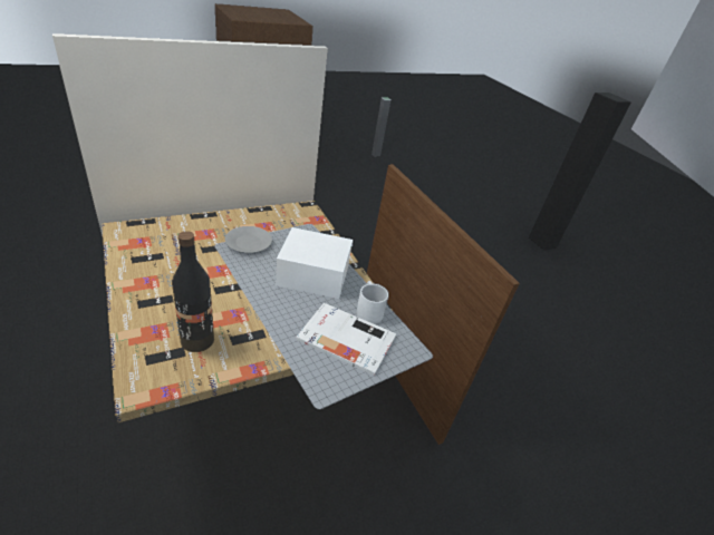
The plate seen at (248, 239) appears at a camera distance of 5 feet.
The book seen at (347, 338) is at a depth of 4 feet.
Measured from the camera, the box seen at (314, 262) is 4 feet away.
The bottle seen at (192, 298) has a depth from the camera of 3 feet.
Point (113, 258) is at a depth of 4 feet.
